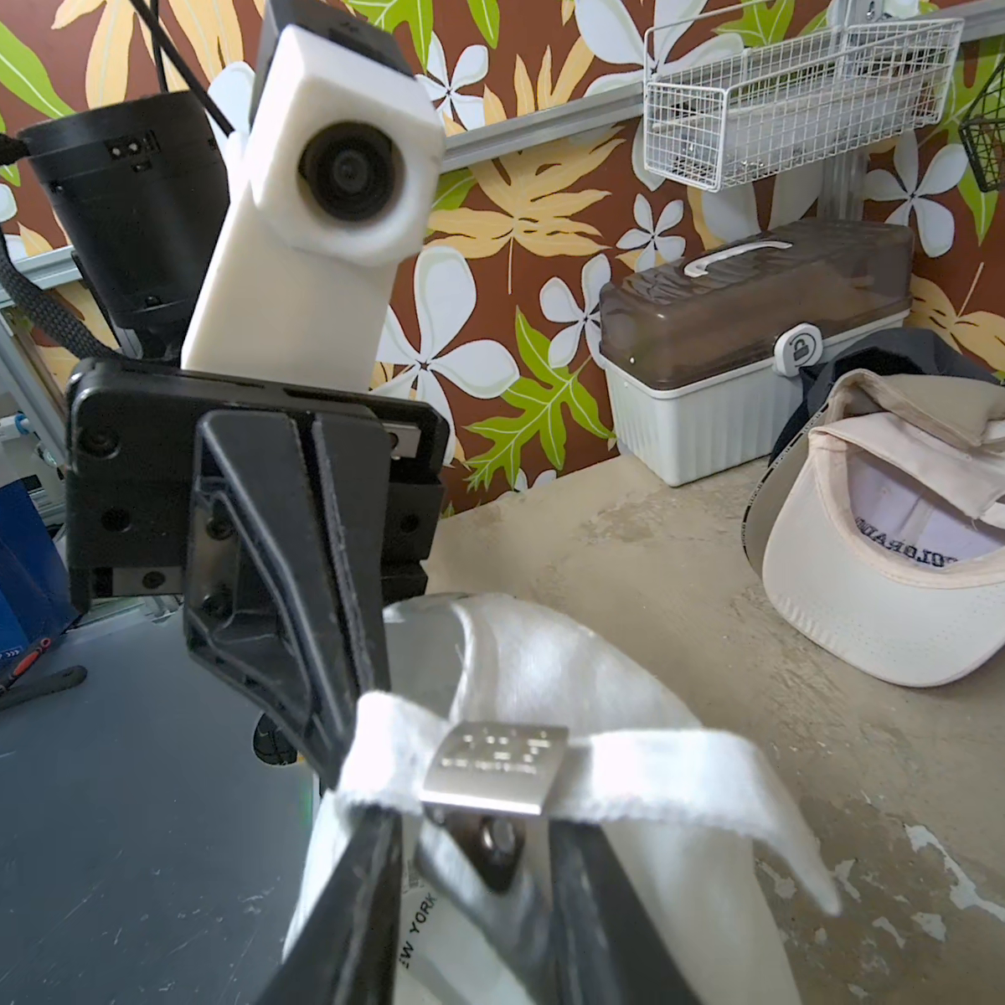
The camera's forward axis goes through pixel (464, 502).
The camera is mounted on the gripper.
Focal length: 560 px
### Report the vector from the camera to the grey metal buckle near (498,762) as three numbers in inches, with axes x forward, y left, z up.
3.4, -0.2, -1.5

